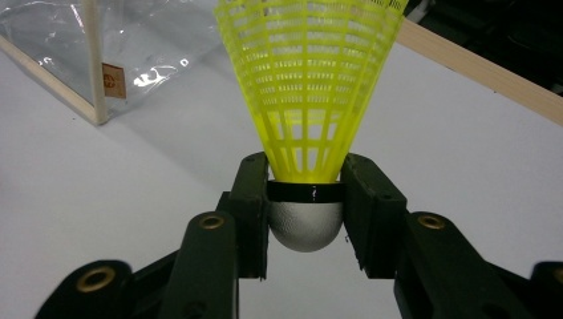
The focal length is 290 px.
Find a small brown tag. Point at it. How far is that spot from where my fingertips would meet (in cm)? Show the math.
Where the fingertips would meet: at (303, 176), depth ≈ 11.2 cm
Small brown tag: at (114, 81), depth ≈ 25.3 cm
Ahead = object depth - fingertip depth = 25.3 - 11.2 = 14.1 cm
Right of the fingertips ≈ -15.5 cm
Down from the fingertips ≈ -7.5 cm
Total distance = √(ahead² + right² + down²) = √(14.1² + (-15.5)² + (-7.5)²) = 22.3 cm
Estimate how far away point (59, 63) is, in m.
0.302
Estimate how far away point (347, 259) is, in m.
0.235
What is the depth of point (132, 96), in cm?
29.2
